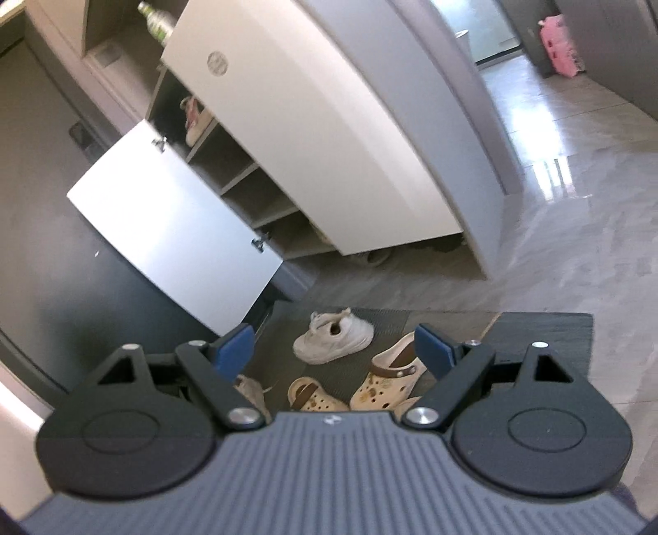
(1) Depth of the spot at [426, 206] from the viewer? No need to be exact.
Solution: About 641 millimetres.
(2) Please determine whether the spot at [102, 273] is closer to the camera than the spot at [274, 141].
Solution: No.
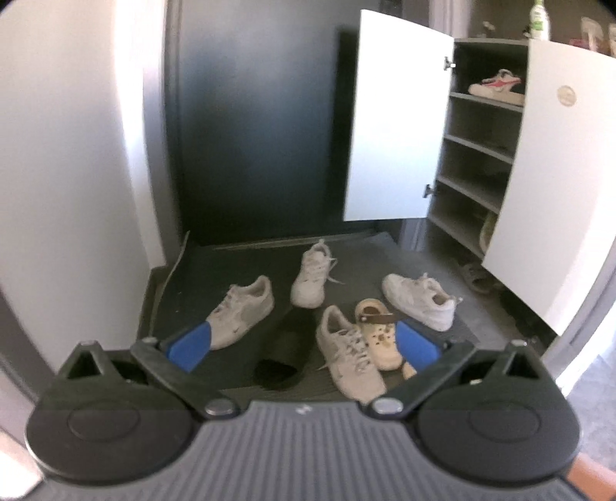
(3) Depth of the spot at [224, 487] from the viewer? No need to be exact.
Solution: About 36 millimetres.
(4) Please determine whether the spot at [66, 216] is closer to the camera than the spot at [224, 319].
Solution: Yes.
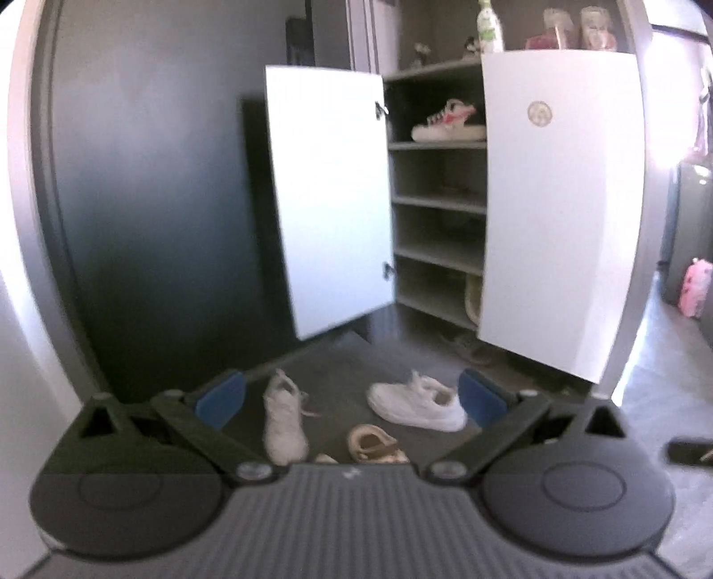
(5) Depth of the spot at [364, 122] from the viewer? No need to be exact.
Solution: About 908 millimetres.
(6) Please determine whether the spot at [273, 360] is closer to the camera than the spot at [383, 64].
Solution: No.
